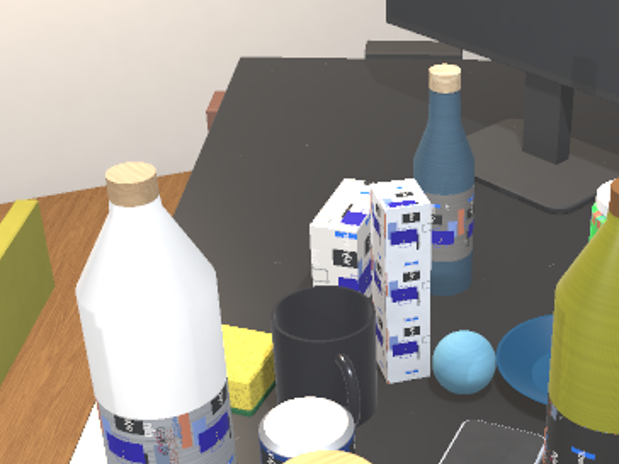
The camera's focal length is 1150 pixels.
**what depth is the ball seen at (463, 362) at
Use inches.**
around 38.6 inches

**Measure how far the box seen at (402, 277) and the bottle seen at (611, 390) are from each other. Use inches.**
around 12.1 inches

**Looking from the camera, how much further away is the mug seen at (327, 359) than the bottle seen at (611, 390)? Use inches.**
around 9.4 inches

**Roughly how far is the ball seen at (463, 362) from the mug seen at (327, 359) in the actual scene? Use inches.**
around 4.9 inches

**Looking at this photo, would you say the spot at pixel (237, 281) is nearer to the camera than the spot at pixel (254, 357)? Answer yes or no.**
no

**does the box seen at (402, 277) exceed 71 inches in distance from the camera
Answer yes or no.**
no

